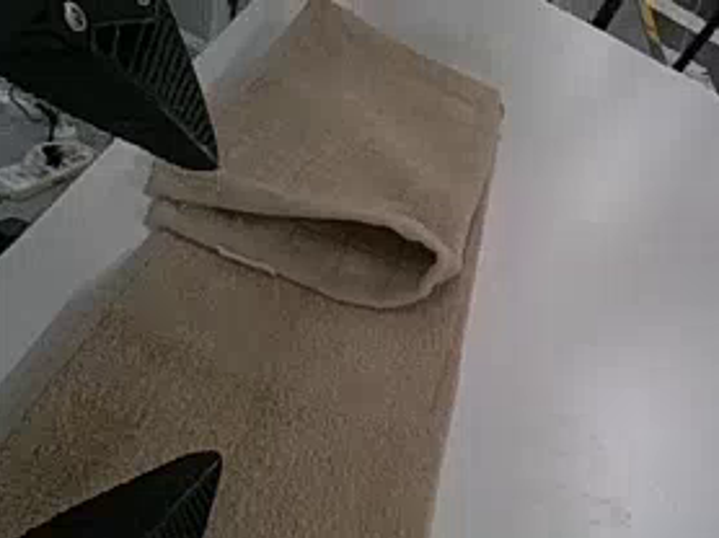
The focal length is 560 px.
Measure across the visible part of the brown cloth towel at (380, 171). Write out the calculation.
Physical size ≈ 17.3 cm
Opposite edges: (216, 103), (474, 210)
Size in pixels = sqrt((474 - 216)^2 + (210 - 103)^2) = 279 px
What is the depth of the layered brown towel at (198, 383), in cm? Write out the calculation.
Physical size ≈ 17.1 cm
Opposite edges: (29, 356), (445, 424)
Size in pixels = sqrt((445 - 29)^2 + (424 - 356)^2) = 422 px
Distance = focal length * physical size / size in pixels = 560 * 17.1 / 422 = 22.7 cm
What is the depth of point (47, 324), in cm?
22.4
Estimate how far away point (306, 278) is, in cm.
28.5
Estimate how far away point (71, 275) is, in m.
0.24
